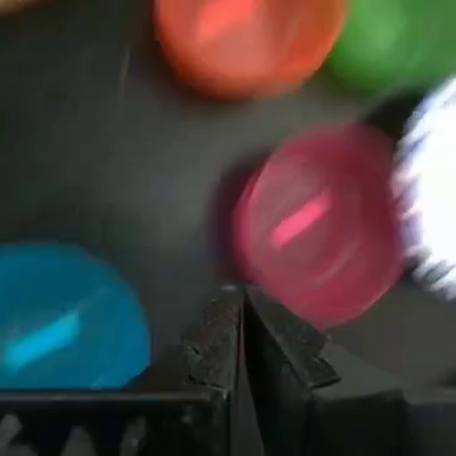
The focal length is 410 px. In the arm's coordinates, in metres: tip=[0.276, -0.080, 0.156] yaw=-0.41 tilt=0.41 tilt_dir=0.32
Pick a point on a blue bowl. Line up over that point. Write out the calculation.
Blue bowl: at (29, 322)
Spot straight below the gripper: (136, 240)
Offset right in the picture ≈ -0.070 m
Offset up in the picture ≈ -0.048 m
Picture right, in the arm's axes = (cos(yaw), sin(yaw)) = (cos(-0.41), sin(-0.41)) = (0.917, -0.399)
Picture up, in the arm's axes = (-sin(yaw), cos(yaw)) = (0.399, 0.917)
Move = offset right * picture right + offset up * picture up = -0.070 * (0.917, -0.399) + (-0.048) * (0.399, 0.917) = (-0.083, -0.016) m
Goal = tip + move = (0.276, -0.080) + (-0.083, -0.016) = (0.193, -0.096) m
Length of the move = sqrt((-0.083)^2 + (-0.016)^2) = 0.085 m
Already lined up (within 0.02 m)? 0.085 >= 0.02, so no
